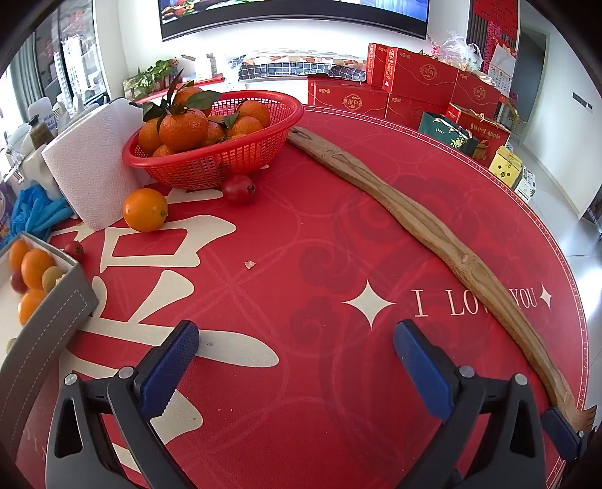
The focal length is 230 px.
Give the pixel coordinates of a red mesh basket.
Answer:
(241, 160)

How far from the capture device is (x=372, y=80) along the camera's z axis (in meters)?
0.998

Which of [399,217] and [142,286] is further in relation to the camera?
[399,217]

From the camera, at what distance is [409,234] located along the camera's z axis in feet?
0.503

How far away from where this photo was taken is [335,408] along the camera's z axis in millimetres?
91

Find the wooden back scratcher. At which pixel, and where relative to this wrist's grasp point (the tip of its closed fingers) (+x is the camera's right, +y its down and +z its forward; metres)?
[433, 241], offset (0.095, -0.046, 0.009)

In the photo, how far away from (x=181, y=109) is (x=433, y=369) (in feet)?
0.711

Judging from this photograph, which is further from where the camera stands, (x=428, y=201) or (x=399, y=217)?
(x=428, y=201)

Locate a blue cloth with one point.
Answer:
[36, 213]

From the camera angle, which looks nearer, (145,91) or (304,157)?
(304,157)

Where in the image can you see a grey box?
(57, 312)

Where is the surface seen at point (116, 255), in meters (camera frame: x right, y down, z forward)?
(-0.141, -0.001, 0.143)

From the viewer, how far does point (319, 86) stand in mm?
961

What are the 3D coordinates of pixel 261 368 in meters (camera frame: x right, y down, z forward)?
(-0.017, 0.055, 0.103)

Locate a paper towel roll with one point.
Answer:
(90, 166)

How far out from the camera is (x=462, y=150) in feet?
2.592

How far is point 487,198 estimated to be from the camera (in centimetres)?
18.9

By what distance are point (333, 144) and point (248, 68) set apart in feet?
4.255

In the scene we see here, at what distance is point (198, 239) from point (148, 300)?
55 mm

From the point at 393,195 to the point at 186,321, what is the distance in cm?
16.5

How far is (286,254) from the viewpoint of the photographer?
14.3 cm

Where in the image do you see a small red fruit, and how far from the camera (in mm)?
[238,189], 157 mm

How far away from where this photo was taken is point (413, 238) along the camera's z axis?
151 millimetres
